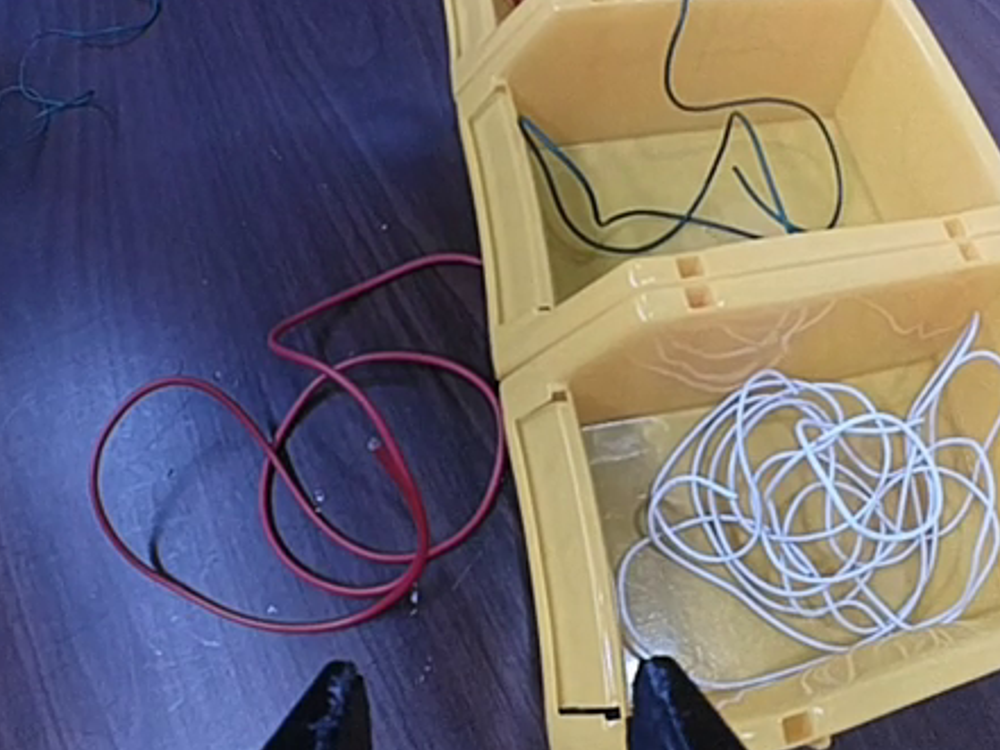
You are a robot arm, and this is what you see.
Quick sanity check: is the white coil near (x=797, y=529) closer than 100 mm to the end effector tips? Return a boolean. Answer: false
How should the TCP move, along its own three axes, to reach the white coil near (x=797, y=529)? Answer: right 102 mm, then down 82 mm, then forward 121 mm
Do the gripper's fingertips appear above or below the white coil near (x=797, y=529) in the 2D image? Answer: below
